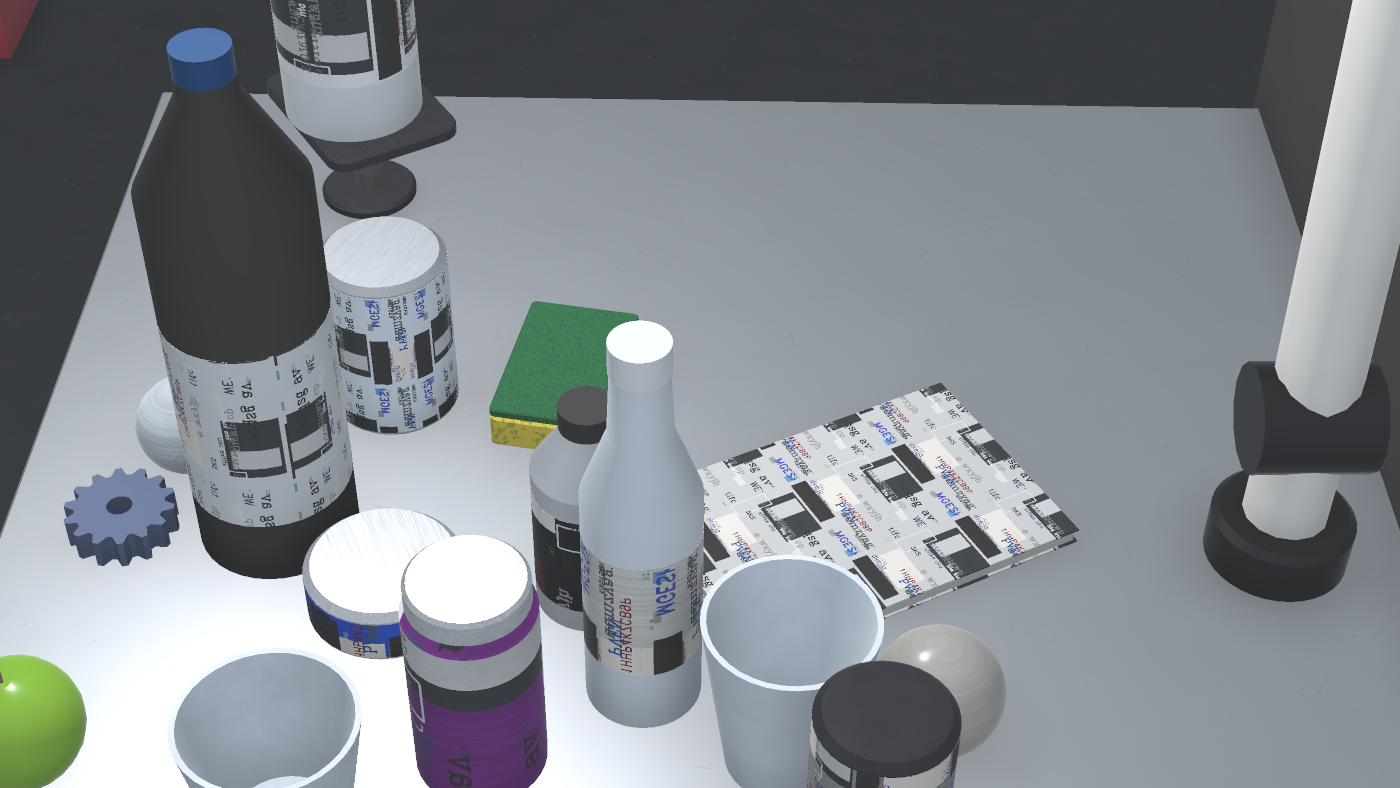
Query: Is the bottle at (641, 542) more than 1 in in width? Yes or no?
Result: yes
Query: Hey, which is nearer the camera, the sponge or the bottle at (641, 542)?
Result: bottle
